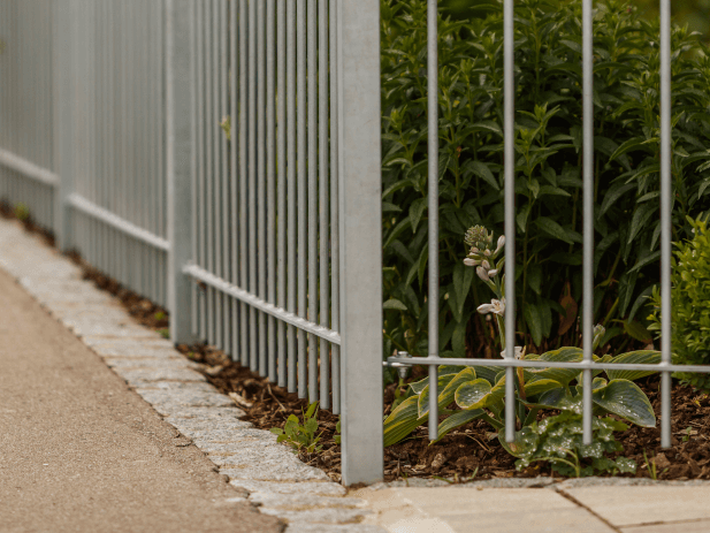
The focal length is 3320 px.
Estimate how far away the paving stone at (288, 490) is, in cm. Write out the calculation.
Edges: (235, 487), (342, 487)
Real size ≈ 25.7 cm
Size in pixels = 342 - 235 = 107 px
Distance from the camera = focal length · real size / size in pixels = 3320 · 25.7 / 107 = 797.4 cm
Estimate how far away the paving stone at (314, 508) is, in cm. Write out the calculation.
Edges: (260, 511), (366, 504)
Real size ≈ 24.9 cm
Size in pixels = √((366 - 260)² + (511 - 504)²) = 106 px
Distance from the camera = focal length · real size / size in pixels = 3320 · 24.9 / 106 = 779.9 cm
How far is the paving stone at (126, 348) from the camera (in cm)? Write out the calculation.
Edges: (84, 339), (180, 356)
Real size ≈ 31.7 cm
Size in pixels = √((180 - 84)² + (356 - 339)²) = 97 px
Distance from the camera = focal length · real size / size in pixels = 3320 · 31.7 / 97 = 1085.0 cm
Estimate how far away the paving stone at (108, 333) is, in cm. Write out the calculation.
Edges: (67, 328), (166, 334)
Real size ≈ 33.5 cm
Size in pixels = √((166 - 67)² + (334 - 328)²) = 99 px
Distance from the camera = focal length · real size / size in pixels = 3320 · 33.5 / 99 = 1123.4 cm
